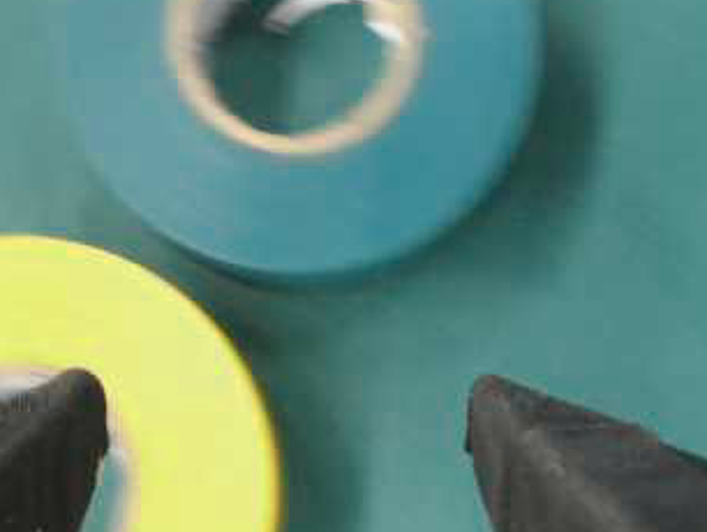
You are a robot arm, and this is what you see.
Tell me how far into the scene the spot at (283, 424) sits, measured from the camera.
Around 23.3 centimetres.

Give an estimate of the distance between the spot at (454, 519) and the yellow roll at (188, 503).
Around 4.2 centimetres.

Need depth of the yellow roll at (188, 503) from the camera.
Around 21.4 centimetres.

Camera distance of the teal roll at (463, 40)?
Around 22.6 centimetres.

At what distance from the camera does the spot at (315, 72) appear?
Around 24.4 centimetres.

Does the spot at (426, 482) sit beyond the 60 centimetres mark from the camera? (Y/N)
N.

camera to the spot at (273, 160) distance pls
Around 22.4 centimetres.

